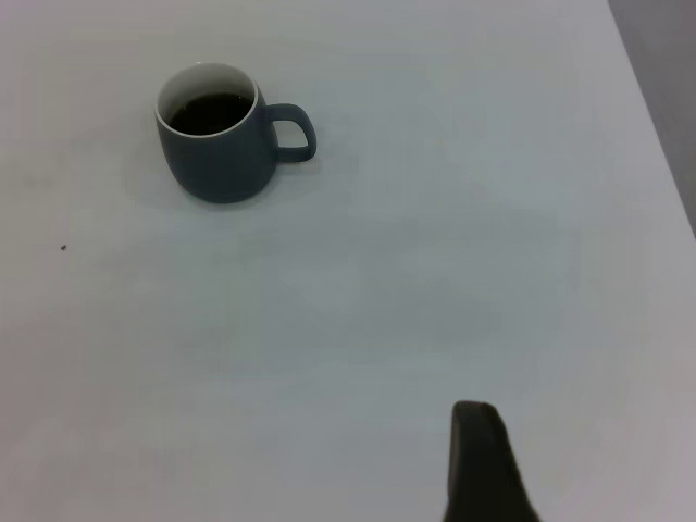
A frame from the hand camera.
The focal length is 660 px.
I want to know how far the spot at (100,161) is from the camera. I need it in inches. Approximately 24.0 inches.
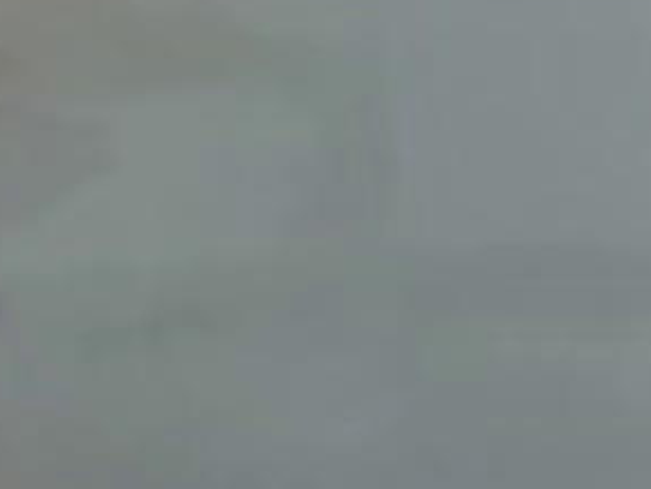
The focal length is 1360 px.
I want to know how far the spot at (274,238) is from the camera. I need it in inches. Approximately 22.8 inches.
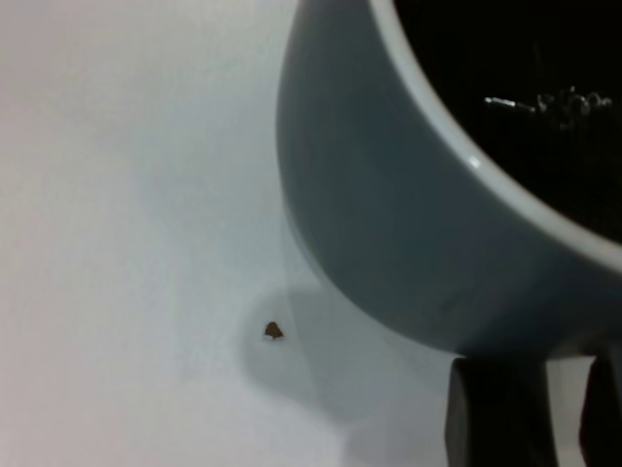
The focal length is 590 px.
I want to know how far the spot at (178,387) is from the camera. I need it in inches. Approximately 6.2 inches.
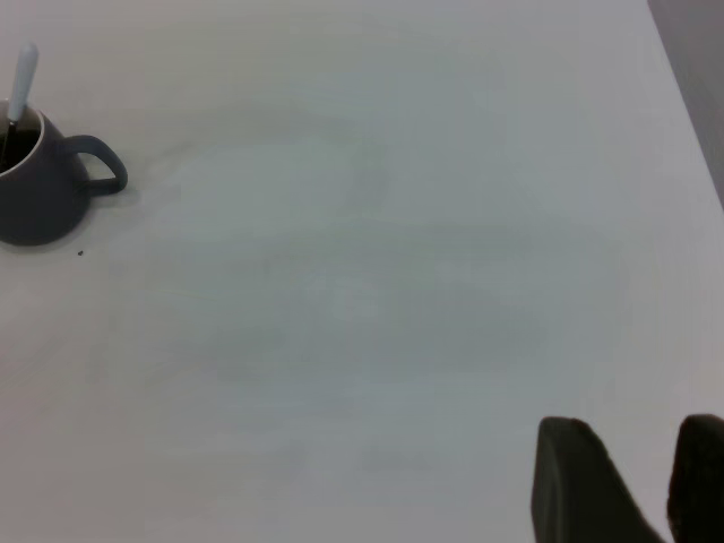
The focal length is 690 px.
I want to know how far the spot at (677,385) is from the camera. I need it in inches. Approximately 19.4 inches.
